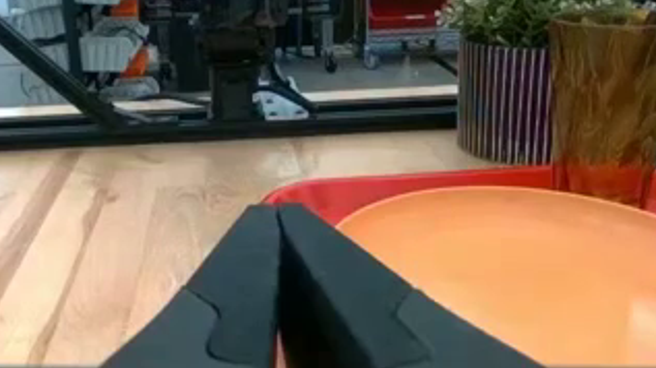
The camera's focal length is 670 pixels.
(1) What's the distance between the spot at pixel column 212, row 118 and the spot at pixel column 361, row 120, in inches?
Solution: about 6.7in
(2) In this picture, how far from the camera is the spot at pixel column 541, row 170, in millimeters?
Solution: about 587mm
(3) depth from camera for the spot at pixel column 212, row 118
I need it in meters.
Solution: about 0.767m
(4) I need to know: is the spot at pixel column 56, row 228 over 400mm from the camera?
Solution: yes
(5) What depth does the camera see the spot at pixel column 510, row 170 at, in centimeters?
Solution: about 60.3cm
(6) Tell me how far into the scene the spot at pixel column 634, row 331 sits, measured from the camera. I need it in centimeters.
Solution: about 41.9cm
